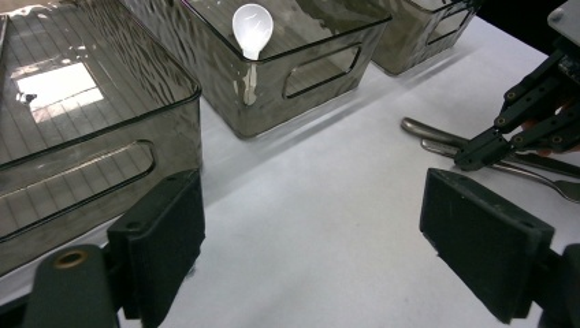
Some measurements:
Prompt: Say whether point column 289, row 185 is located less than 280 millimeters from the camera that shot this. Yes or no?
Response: yes

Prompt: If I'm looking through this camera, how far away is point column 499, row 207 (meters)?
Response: I'd estimate 0.072 meters.

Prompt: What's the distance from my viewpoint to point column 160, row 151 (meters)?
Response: 0.168 meters from the camera.

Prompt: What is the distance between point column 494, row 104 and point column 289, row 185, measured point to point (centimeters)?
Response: Roughly 27.6 centimeters in a straight line.

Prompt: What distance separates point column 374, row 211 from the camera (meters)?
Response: Its depth is about 0.225 meters.

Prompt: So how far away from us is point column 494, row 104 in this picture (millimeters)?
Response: About 339 millimeters.

